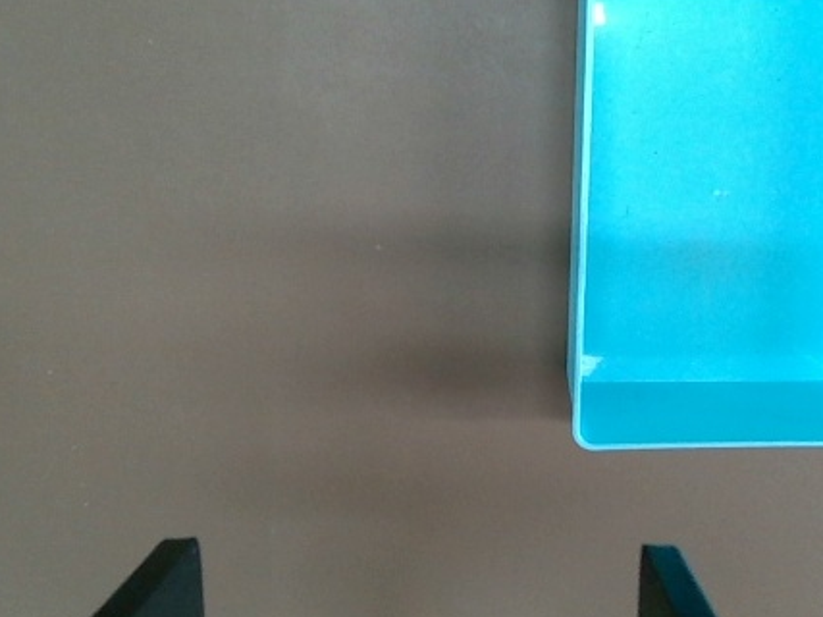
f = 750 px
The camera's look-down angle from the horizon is 75 deg.
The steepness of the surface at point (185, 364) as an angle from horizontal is 0 deg.
